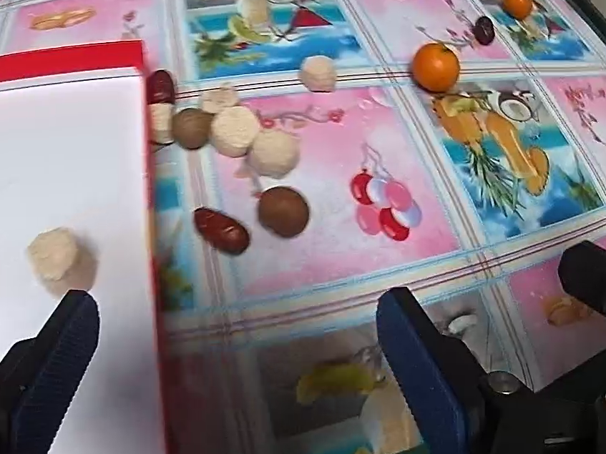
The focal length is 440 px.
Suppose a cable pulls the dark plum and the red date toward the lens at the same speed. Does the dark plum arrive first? no
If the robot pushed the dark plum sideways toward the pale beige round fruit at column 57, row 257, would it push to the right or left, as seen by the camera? left
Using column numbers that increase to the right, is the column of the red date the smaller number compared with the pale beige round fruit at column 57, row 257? no
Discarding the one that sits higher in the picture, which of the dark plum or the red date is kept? the red date
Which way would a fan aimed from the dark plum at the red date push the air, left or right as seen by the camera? left
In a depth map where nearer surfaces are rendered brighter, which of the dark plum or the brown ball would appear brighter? the brown ball
